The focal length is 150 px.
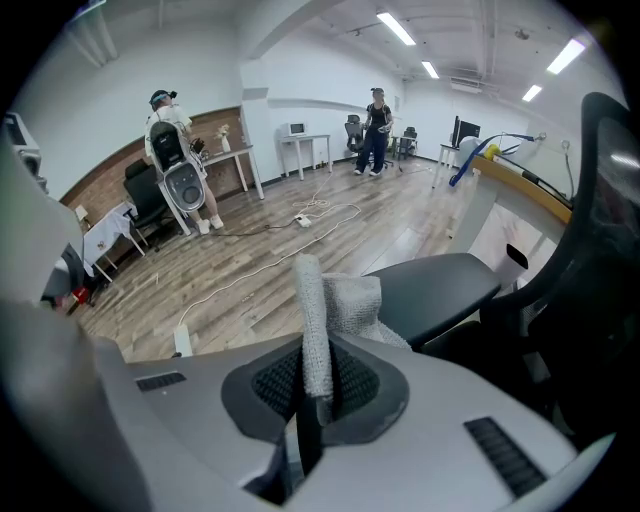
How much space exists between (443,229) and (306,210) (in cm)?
146.9

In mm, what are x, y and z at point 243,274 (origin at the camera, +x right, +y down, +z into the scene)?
(-571, 127, 1030)

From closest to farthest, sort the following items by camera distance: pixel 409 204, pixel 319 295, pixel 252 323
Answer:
pixel 319 295 < pixel 252 323 < pixel 409 204

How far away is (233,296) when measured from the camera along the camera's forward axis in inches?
35.26

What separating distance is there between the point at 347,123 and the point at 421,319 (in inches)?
164.67

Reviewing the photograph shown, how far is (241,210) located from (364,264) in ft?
5.706

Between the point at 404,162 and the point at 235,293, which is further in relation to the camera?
the point at 404,162

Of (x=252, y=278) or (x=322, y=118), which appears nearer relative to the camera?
(x=252, y=278)

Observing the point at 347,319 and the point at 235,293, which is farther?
the point at 235,293

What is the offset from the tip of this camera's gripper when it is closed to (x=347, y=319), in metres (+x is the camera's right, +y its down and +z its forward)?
(0.027, -0.005, 0.004)

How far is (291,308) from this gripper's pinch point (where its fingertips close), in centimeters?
76.9

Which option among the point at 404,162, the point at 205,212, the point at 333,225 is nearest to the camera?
the point at 333,225

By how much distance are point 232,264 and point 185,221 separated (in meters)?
1.359

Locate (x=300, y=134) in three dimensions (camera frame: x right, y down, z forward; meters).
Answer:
(-0.373, -2.188, 2.238)

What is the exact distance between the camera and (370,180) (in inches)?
93.91

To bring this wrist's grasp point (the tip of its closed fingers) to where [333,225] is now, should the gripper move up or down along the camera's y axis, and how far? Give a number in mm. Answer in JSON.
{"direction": "up", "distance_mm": 352}

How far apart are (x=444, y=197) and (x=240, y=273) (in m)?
2.779

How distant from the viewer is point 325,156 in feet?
10.367

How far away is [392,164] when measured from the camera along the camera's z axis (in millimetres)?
3369

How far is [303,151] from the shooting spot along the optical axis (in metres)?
2.772

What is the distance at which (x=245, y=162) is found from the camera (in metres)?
2.185

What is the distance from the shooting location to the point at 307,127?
7.370 ft

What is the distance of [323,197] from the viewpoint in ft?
6.249

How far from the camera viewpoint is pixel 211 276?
1030 mm

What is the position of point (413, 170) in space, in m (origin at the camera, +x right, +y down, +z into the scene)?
(2.189, -2.067, 2.973)

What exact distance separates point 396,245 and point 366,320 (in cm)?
116.6

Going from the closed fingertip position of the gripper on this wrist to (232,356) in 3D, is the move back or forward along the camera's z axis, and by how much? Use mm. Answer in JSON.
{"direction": "back", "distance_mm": 46}
